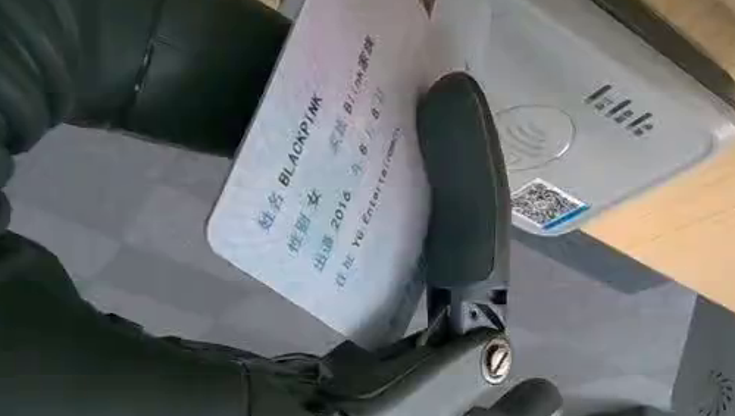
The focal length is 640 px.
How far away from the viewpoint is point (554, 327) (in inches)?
92.81

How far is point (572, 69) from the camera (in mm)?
159

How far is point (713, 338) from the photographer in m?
1.207

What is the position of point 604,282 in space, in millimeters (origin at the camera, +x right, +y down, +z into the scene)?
(778, 245, 1994)

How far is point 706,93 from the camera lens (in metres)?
0.166

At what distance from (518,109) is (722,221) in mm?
137

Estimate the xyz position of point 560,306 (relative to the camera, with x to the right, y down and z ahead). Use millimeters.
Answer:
(694, 353, 2200)

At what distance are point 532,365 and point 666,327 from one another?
0.694 metres

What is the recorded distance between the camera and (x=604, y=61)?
0.511 feet

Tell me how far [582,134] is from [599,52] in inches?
1.13

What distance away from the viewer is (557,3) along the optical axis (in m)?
0.151

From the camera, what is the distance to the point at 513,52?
0.516ft

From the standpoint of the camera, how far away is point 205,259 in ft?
7.476

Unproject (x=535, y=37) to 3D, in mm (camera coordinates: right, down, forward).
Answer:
(41, -42, 153)

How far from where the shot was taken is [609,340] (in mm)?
2394
